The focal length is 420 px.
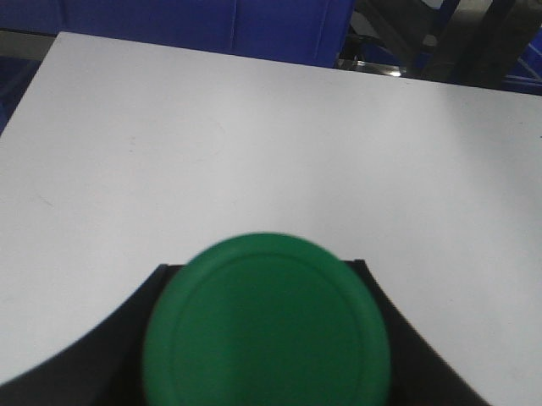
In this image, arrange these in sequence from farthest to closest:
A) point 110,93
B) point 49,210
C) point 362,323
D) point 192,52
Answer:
1. point 192,52
2. point 110,93
3. point 49,210
4. point 362,323

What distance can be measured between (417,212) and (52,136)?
0.281 metres

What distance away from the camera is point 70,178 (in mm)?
295

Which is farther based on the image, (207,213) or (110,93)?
(110,93)

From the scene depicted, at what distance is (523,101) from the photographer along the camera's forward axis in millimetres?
447

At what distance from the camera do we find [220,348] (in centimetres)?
7.8

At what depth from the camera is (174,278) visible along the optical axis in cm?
8.7

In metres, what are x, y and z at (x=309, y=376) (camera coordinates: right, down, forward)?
(0.009, 0.035, 0.076)

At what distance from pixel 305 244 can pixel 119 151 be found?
25.7cm

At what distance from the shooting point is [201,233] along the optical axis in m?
0.281

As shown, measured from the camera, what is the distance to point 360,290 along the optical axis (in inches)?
3.36

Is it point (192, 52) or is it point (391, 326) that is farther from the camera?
point (192, 52)

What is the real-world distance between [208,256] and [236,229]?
0.200 metres

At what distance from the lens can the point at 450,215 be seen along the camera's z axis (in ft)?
1.060

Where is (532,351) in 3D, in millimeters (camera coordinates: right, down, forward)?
(168, 104, 261)

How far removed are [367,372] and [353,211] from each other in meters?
0.242

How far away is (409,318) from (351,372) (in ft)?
0.690

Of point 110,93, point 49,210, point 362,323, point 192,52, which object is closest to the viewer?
point 362,323

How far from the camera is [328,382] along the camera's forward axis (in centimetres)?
7.5

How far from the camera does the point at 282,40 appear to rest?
47.9 centimetres

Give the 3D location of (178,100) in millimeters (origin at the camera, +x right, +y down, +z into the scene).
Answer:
(-72, -74, 365)

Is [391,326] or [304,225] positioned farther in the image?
[304,225]

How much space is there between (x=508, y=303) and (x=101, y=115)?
328 millimetres
